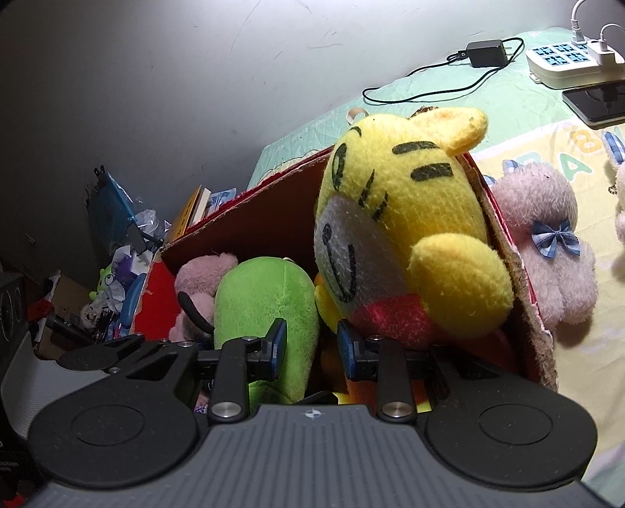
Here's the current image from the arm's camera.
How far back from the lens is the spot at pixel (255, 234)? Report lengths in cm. Around 24.5 centimeters.
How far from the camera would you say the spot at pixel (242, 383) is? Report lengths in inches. Its depth is about 2.7 inches.
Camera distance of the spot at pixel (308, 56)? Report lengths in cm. It's 46.4 centimeters away.
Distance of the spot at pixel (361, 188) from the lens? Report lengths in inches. Approximately 4.0 inches.
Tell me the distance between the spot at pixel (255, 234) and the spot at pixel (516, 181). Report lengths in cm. About 20.7 centimeters.
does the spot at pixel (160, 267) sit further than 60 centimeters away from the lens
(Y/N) N
